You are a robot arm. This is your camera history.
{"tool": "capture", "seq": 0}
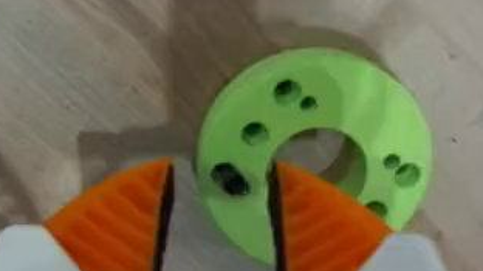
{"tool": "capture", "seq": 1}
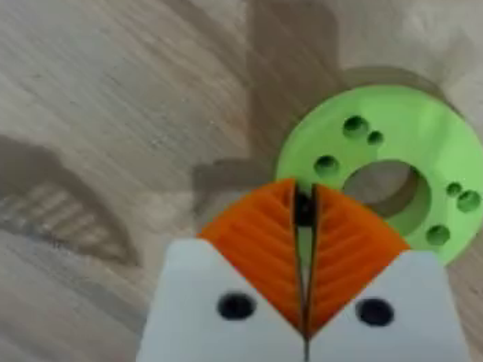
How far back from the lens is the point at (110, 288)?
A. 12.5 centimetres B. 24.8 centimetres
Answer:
B. 24.8 centimetres
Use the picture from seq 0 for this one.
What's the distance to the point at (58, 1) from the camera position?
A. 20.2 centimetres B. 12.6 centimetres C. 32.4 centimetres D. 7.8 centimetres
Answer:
A. 20.2 centimetres
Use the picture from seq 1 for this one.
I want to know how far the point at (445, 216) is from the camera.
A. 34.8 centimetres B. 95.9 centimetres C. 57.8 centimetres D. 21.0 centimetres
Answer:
D. 21.0 centimetres
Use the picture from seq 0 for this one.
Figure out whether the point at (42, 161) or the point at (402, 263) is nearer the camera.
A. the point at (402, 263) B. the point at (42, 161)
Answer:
A. the point at (402, 263)
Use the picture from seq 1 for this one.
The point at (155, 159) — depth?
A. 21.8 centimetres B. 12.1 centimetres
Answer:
A. 21.8 centimetres
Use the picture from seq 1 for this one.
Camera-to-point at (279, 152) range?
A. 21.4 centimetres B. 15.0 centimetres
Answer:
A. 21.4 centimetres
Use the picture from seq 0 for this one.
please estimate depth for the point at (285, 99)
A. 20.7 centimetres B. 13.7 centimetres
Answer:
A. 20.7 centimetres
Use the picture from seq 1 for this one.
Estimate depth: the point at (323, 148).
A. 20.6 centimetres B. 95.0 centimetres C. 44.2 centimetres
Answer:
A. 20.6 centimetres
